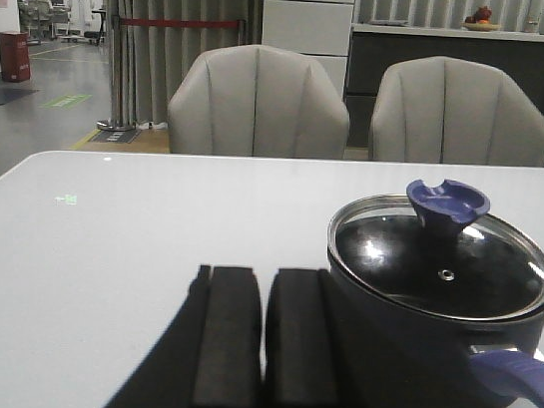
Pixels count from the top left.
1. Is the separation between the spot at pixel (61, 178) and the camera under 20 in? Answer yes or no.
No.
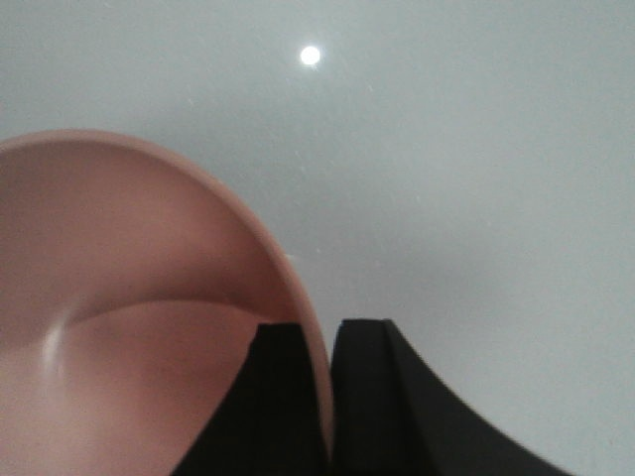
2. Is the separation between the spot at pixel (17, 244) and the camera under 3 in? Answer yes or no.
No.
